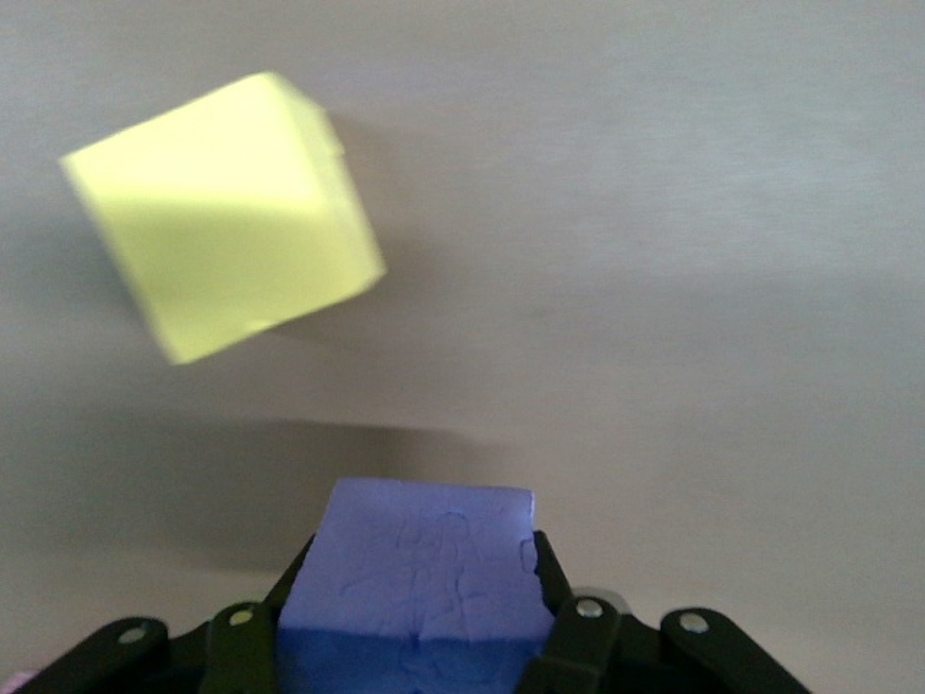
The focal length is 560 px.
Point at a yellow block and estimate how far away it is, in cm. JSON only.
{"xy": [223, 203], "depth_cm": 15.0}
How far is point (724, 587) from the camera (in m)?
0.247
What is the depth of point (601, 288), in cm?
21.5
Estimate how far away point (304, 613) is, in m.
0.111
